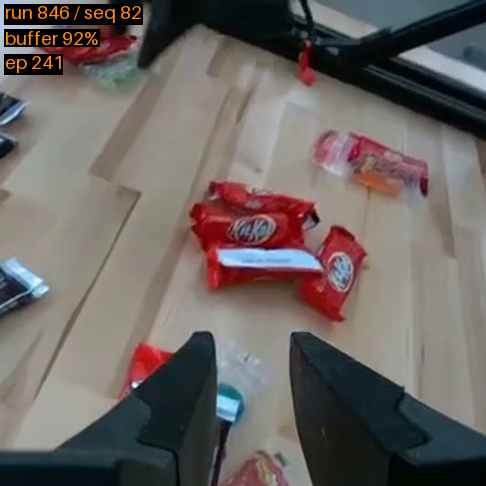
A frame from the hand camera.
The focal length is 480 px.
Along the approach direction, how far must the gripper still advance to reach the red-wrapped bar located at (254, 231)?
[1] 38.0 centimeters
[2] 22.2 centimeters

[2] 22.2 centimeters

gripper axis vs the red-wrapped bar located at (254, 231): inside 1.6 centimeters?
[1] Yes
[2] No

[2] No

